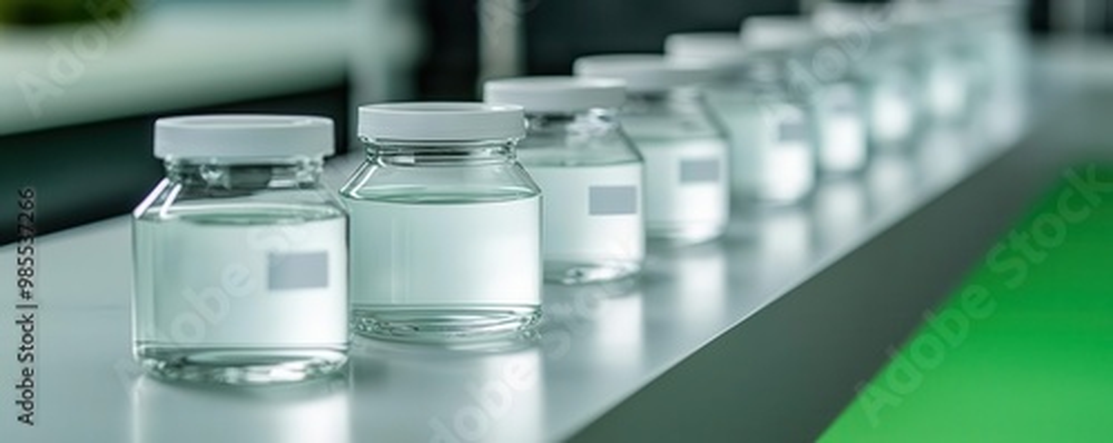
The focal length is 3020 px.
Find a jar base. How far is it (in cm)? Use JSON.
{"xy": [241, 363], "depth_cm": 73.1}
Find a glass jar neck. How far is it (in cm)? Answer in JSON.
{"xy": [245, 172], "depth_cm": 74.7}
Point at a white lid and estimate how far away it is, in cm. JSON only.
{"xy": [241, 136], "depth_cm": 73.6}
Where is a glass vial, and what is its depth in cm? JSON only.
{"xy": [241, 252], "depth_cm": 72.5}
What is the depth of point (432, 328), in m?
0.784
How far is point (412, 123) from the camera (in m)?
0.787
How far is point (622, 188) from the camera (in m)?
0.892
